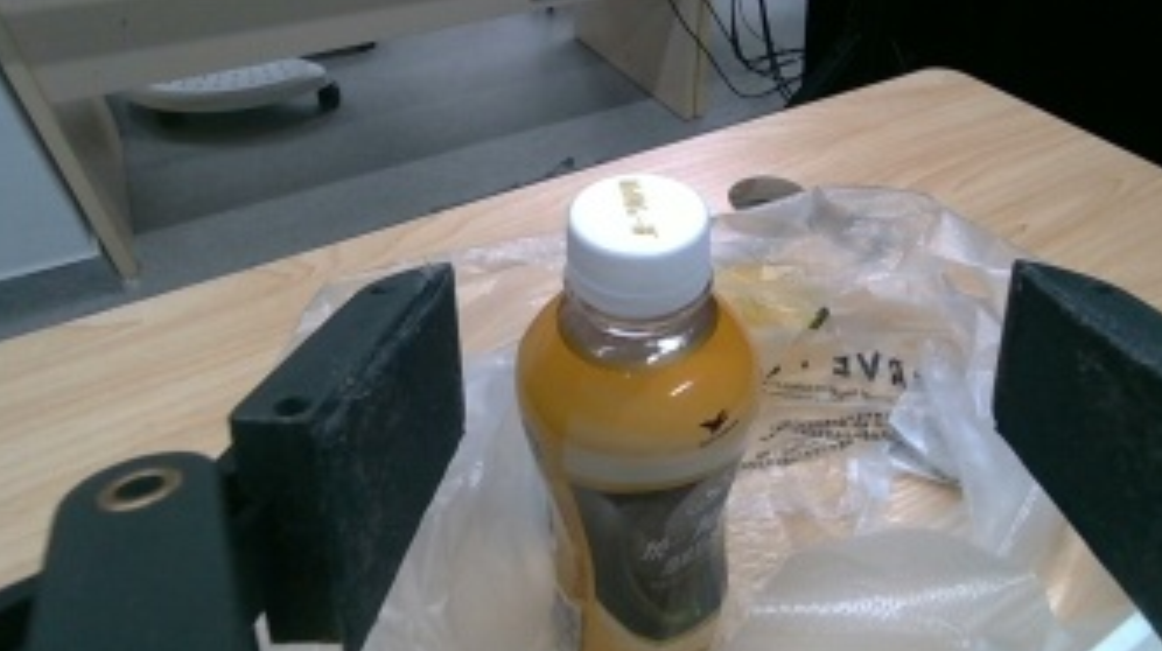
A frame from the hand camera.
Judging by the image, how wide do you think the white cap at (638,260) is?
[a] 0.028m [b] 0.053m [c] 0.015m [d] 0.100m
a
